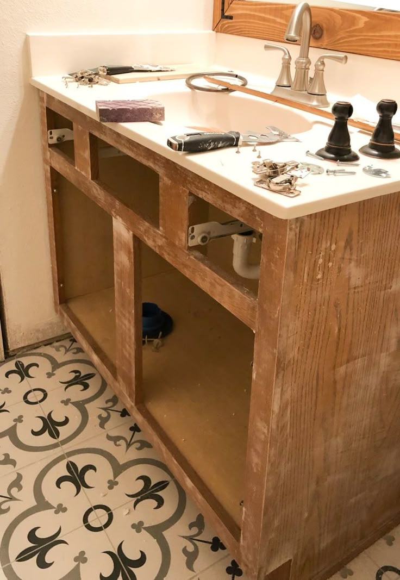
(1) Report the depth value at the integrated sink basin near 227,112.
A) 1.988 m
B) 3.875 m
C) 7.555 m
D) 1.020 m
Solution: A) 1.988 m
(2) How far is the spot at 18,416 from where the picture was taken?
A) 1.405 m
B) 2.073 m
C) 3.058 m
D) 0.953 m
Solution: B) 2.073 m
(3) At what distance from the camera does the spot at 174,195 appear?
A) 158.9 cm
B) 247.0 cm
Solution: A) 158.9 cm
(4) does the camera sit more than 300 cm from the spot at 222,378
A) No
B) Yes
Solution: A) No
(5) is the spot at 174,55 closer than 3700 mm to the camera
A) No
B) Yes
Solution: B) Yes
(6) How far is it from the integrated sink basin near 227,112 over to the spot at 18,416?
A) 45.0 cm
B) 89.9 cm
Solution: B) 89.9 cm
